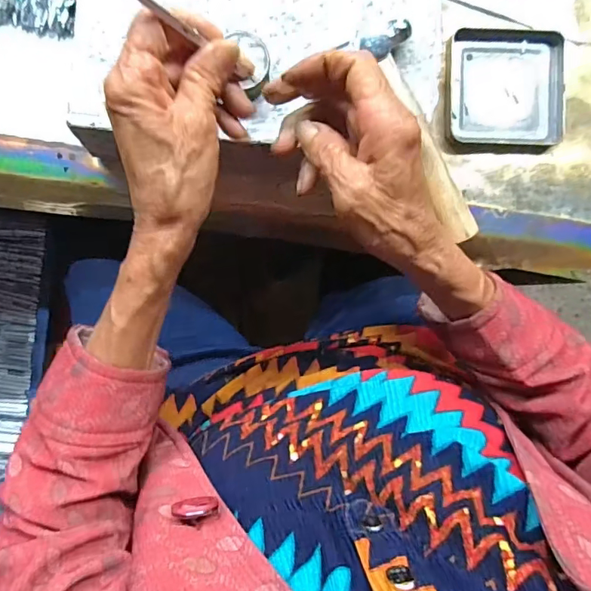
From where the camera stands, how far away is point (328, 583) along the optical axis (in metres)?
0.21

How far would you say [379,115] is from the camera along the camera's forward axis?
9.28 inches

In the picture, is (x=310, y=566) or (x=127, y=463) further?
(x=127, y=463)

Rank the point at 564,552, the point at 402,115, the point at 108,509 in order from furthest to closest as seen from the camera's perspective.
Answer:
the point at 108,509, the point at 402,115, the point at 564,552

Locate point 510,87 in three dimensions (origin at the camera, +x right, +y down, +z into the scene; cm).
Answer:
(18.4, -18.1, 42.7)

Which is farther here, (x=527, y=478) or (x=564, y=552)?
(x=527, y=478)

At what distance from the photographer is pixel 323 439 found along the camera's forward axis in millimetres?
288

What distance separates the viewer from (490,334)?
11.44 inches

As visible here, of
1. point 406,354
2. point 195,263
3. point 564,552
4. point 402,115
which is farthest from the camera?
point 195,263

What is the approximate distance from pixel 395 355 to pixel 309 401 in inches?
4.34

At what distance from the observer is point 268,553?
0.23m

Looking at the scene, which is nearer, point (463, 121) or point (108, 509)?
point (108, 509)

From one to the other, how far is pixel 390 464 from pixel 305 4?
0.980 feet

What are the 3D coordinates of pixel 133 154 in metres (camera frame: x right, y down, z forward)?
(-0.080, -0.069, 0.225)

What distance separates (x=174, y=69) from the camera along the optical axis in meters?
0.24

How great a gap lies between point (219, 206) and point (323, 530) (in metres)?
0.29

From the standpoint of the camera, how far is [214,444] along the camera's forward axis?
0.30 metres

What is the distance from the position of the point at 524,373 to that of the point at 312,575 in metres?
0.17

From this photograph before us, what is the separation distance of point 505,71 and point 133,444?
0.42 metres

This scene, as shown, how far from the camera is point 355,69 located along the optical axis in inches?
9.46

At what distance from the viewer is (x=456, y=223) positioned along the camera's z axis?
321mm

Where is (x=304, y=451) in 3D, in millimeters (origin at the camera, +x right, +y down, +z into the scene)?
(4, 94, 290)

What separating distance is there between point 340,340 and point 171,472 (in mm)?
191
